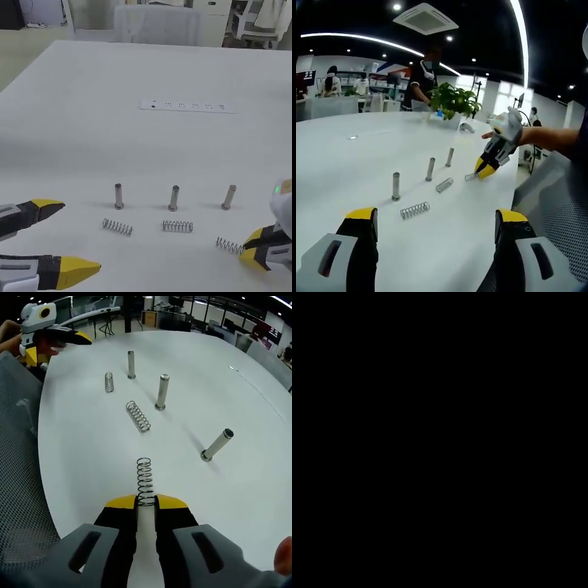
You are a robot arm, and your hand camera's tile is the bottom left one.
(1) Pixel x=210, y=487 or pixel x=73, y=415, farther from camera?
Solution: pixel x=73, y=415
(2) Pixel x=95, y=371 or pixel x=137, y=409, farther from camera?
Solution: pixel x=95, y=371
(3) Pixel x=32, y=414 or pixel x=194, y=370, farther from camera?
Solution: pixel x=194, y=370
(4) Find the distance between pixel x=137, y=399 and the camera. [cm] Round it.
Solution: 20
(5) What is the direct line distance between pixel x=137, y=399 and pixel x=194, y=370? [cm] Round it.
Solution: 18
